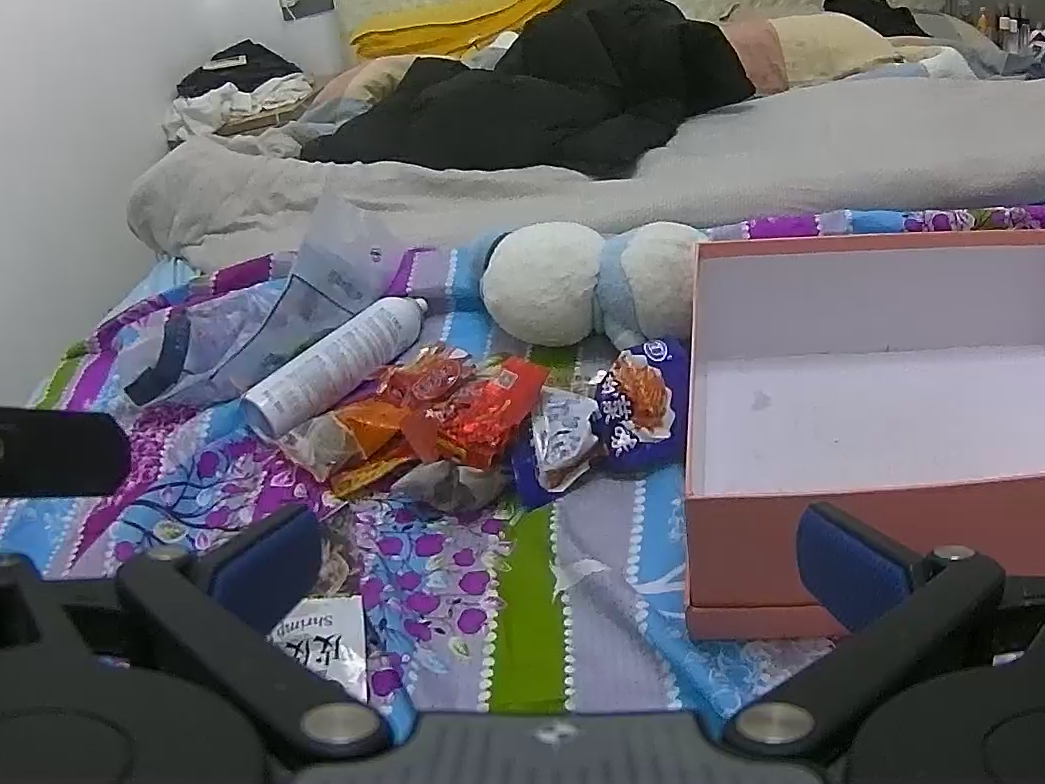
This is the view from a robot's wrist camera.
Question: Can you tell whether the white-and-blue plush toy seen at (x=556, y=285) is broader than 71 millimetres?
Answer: yes

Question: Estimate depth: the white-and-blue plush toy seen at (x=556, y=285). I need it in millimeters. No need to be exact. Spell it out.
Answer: six hundred sixty-eight millimetres

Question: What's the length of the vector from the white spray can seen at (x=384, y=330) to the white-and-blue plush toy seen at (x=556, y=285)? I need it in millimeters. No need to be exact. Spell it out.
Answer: one hundred eighty-four millimetres

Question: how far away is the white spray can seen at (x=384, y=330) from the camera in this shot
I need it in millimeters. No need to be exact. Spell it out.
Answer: seven hundred twenty-three millimetres

